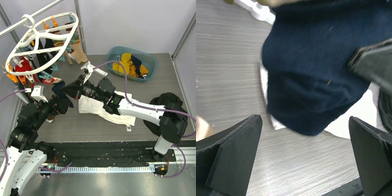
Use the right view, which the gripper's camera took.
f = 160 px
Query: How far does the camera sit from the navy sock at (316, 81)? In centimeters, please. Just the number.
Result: 9.4
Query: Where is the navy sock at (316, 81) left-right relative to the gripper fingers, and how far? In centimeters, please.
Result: right 0.8
